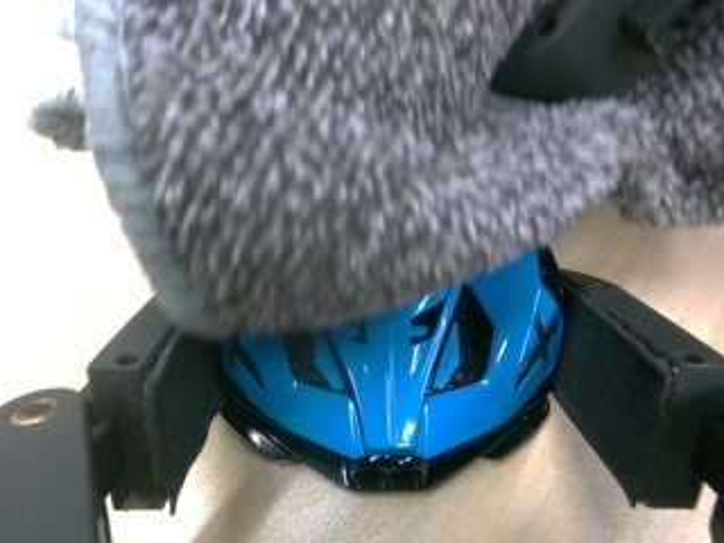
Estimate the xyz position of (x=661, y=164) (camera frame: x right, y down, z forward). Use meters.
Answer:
(0.050, -0.018, 0.085)

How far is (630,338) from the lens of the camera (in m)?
0.070

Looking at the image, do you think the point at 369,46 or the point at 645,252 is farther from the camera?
the point at 645,252

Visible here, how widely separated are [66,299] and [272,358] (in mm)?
69

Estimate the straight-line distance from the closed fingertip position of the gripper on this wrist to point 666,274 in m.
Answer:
0.074

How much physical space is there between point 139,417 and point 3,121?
0.455 ft

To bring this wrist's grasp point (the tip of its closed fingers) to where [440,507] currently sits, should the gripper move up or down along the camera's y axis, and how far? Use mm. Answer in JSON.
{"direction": "down", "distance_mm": 39}

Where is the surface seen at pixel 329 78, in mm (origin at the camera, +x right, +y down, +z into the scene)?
(-4, -24, 60)

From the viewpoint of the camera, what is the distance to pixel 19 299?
0.116 metres

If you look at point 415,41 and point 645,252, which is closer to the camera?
point 415,41

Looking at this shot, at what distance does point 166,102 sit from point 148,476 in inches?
1.87

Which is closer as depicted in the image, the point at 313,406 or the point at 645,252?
the point at 313,406

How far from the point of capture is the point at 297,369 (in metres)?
0.080

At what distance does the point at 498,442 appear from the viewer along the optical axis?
8.3 centimetres

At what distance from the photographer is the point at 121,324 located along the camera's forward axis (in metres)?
0.114

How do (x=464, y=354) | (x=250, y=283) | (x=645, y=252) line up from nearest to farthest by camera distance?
(x=250, y=283) → (x=464, y=354) → (x=645, y=252)

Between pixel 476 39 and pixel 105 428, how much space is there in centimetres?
7.2

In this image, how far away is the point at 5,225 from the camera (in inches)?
5.03

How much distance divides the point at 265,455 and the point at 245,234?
0.060 meters

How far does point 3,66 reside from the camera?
0.163 m

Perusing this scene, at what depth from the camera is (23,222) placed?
128 millimetres

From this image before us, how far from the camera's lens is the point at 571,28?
2.85 inches

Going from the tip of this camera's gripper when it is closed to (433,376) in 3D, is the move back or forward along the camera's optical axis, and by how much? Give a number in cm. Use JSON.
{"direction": "back", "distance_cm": 3.4}

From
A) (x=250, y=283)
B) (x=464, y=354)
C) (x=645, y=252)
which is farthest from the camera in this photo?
(x=645, y=252)

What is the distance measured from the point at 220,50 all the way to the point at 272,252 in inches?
0.94

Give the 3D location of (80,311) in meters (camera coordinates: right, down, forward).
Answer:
(-0.068, 0.010, 0.115)

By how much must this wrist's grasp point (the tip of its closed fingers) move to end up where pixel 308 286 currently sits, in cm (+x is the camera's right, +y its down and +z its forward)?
(-1.1, -0.6, -5.0)
